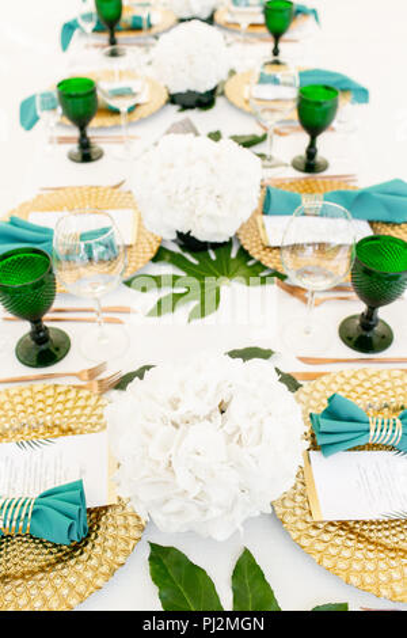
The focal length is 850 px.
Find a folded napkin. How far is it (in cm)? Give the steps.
Position in the image: (324, 79)
Opposite edges: (261, 73), (366, 88)
Size in the image = sqrt((366 - 261)**2 + (88 - 73)**2) = 106 px
True size ~ 22.1 cm
Distance = focal length * true size / size in the image = 850 * 22.1 / 106 = 177.2 cm
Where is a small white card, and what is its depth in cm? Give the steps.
Position in the image: (311, 230)
Opposite edges: (263, 228), (371, 230)
Size in the image = sqrt((371 - 263)**2 + (230 - 228)**2) = 108 px
True size ~ 16.3 cm
Distance = focal length * true size / size in the image = 850 * 16.3 / 108 = 128.3 cm
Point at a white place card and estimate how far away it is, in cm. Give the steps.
Position in the image: (117, 216)
Opposite edges: (29, 216), (136, 224)
Size in the image = sqrt((136 - 29)**2 + (224 - 216)**2) = 107 px
True size ~ 18.4 cm
Distance = focal length * true size / size in the image = 850 * 18.4 / 107 = 146.2 cm
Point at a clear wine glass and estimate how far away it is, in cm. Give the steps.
Position in the image: (315, 264)
Opposite edges: (304, 353), (320, 196)
Size in the image = sqrt((320 - 304)**2 + (353 - 196)**2) = 158 px
True size ~ 23.9 cm
Distance = focal length * true size / size in the image = 850 * 23.9 / 158 = 128.6 cm
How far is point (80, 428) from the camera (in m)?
1.156
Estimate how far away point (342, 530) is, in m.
1.066
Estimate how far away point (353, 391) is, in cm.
118.8
